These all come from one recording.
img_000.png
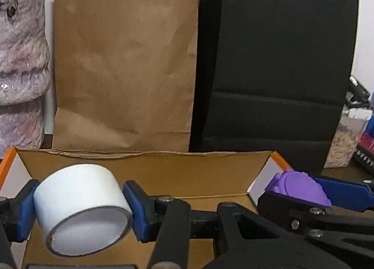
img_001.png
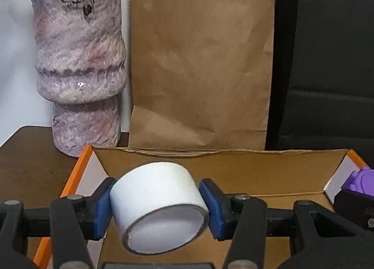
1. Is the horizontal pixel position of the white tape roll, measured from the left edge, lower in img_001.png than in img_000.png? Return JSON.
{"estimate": "no"}
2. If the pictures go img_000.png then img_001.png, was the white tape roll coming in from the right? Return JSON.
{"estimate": "no"}
